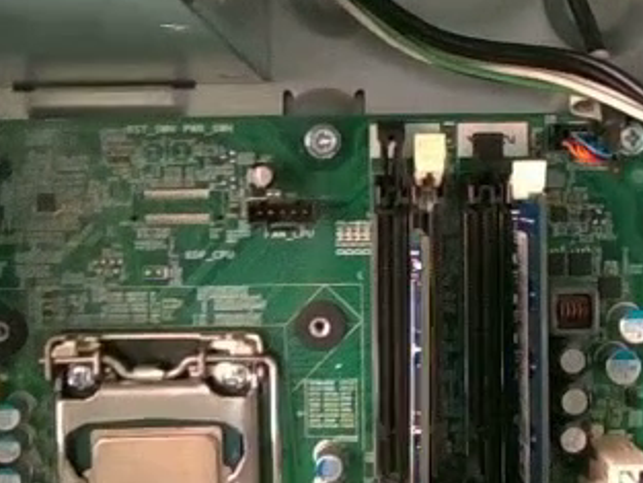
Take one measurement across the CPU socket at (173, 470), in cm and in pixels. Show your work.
Actual size ≈ 4.5 cm
Endpoints: (59, 476), (258, 467)
Size in pixels = √((258 − 59)² + (476 − 467)²) = 199 px
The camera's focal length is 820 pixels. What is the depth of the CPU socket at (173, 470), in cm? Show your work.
Depth = focal length × actual size / size in pixels = 820 × 4.5 / 199 = 18.5 cm
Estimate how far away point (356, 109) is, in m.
0.20
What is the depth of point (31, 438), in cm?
18.7
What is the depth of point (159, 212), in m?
0.19
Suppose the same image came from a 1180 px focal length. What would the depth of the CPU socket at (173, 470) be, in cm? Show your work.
Depth = focal length × actual size / size in pixels = 1180 × 4.5 / 199 = 26.7 cm
